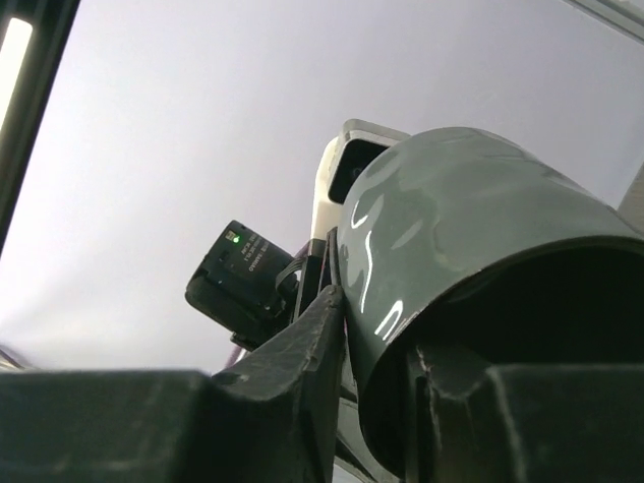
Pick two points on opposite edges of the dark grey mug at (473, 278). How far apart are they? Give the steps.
Physical size ≈ 7.3 cm
Edge pixels: (348, 326), (624, 221)
Apparent size = √((624 − 348)² + (326 − 221)²) = 295 px
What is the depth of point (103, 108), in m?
0.716
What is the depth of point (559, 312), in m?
0.153
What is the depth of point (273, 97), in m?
0.726
